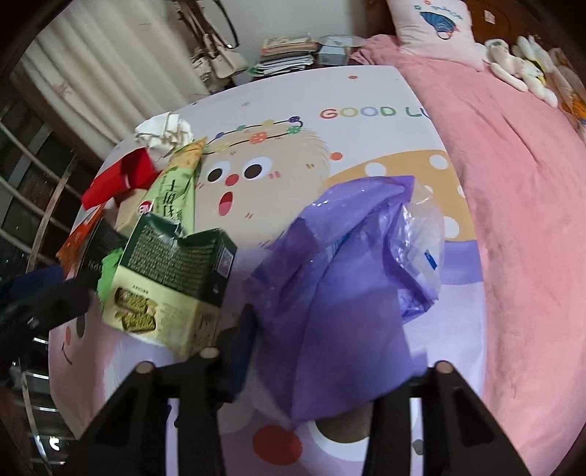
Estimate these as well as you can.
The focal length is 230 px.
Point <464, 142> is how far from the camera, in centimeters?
29 cm.
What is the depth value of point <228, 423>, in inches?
Maybe 5 in.
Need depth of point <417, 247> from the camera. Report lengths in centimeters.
Maybe 9 cm.
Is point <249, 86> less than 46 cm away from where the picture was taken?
yes
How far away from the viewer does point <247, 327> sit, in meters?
Close to 0.10 m.
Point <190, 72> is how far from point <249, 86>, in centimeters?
Roughly 44 cm in a straight line.
